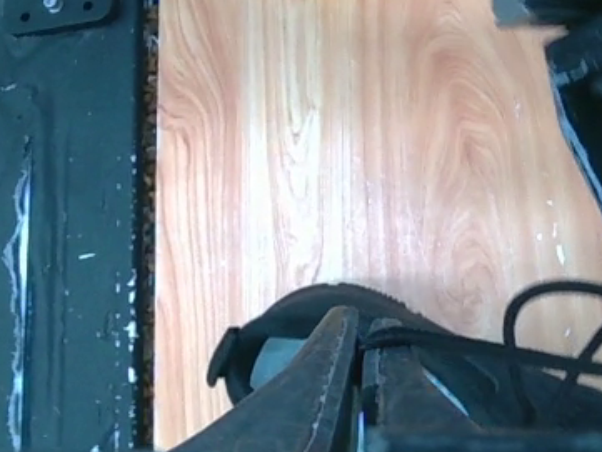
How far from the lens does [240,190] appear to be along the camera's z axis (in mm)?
393

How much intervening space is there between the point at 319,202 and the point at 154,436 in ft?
0.487

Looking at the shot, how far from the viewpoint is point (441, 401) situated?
0.094 metres

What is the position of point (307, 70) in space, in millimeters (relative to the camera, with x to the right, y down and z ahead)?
(5, -86, 400)

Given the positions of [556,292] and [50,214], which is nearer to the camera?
[556,292]

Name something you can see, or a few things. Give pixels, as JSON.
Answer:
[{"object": "lace", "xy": [531, 356]}]

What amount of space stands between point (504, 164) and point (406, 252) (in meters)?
0.068

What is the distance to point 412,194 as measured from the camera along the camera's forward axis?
367 millimetres

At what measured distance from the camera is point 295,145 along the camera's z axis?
0.391 metres

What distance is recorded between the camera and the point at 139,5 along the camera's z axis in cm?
44.1

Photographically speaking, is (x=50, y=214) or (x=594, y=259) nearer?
(x=594, y=259)

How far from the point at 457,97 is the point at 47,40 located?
247 millimetres

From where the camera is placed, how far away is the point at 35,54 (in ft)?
1.468

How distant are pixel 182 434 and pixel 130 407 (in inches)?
1.26

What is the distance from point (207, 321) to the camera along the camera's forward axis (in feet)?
1.248

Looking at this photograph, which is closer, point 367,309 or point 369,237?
point 367,309

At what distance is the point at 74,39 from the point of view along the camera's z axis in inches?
17.48

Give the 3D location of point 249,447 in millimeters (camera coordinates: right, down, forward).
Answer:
(-6, 25, 81)
